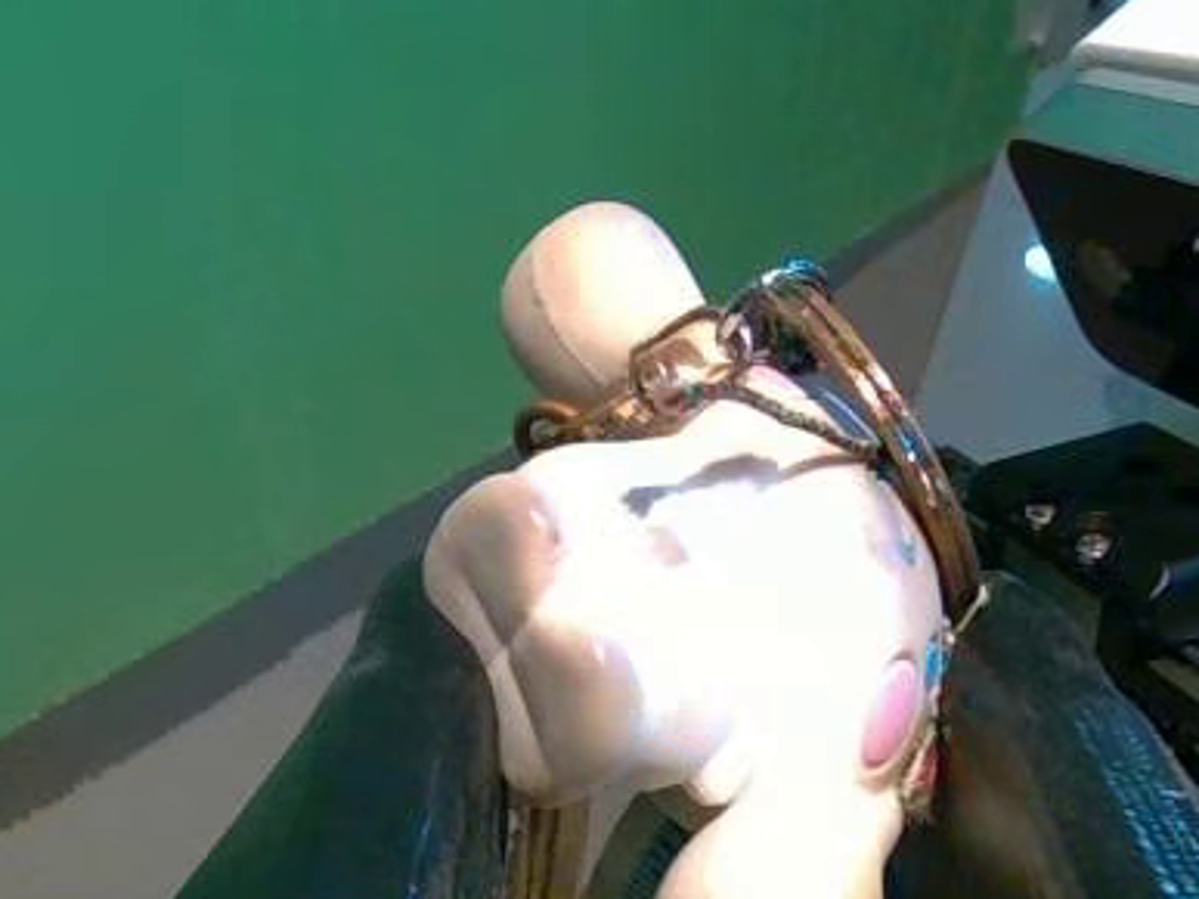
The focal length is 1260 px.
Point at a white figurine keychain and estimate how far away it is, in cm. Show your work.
Location: (714, 596)
Opposite edges: (425, 557), (937, 704)
Size in the image = √((937 - 425)² + (704 - 557)²) = 533 px
Actual size ≈ 3.7 cm
Distance = focal length × actual size / size in the image = 1260 × 3.7 / 533 = 8.7 cm
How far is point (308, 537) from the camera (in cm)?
40.2
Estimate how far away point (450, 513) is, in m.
0.089
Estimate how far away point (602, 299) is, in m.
0.096
